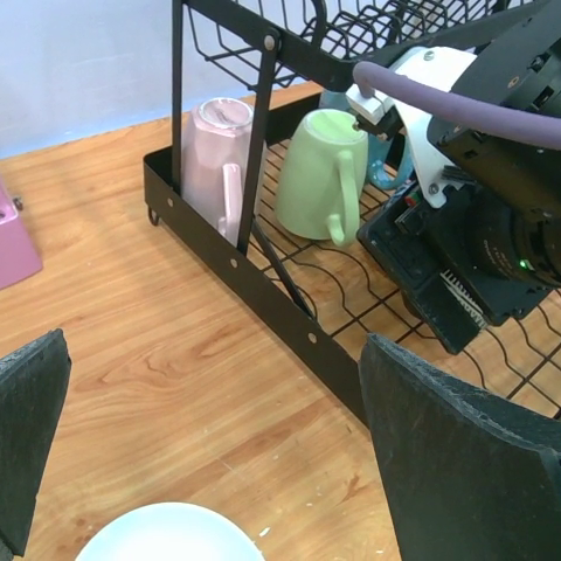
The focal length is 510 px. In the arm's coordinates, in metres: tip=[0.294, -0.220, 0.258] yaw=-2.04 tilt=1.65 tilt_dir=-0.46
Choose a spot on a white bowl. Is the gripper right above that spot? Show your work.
White bowl: at (167, 531)
Going straight down, the gripper lands: below the image
Offset right in the image ≈ -0.018 m
Offset up in the image ≈ 0.009 m
Image right, in the arm's axes = (cos(yaw), sin(yaw)) = (cos(-2.04), sin(-2.04)) = (-0.452, -0.892)
Image up, in the arm's axes = (-sin(yaw), cos(yaw)) = (0.892, -0.452)
Move = offset right * image right + offset up * image up = -0.018 * (-0.452, -0.892) + 0.009 * (0.892, -0.452) = (0.016, 0.012) m
New position = tip + move = (0.294, -0.220) + (0.016, 0.012) = (0.310, -0.208) m
Distance to move = sqrt(0.016^2 + 0.012^2) = 0.02000 m
Lined up (within 0.02 m)? 0.02000 >= 0.02, so no
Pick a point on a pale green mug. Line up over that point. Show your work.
Pale green mug: at (325, 166)
Going straight down, the gripper lands: below the image
Offset right in the image ≈ 0.101 m
Offset up in the image ≈ 0.294 m
Image right, in the arm's axes = (cos(yaw), sin(yaw)) = (cos(-2.04), sin(-2.04)) = (-0.452, -0.892)
Image up, in the arm's axes = (-sin(yaw), cos(yaw)) = (0.892, -0.452)
Move = offset right * image right + offset up * image up = 0.101 * (-0.452, -0.892) + 0.294 * (0.892, -0.452) = (0.217, -0.223) m
New position = tip + move = (0.294, -0.220) + (0.217, -0.223) = (0.511, -0.443) m
Distance to move = sqrt(0.217^2 + (-0.223)^2) = 0.311 m
Lined up before moving (within 0.02 m)? 0.311 >= 0.02, so no
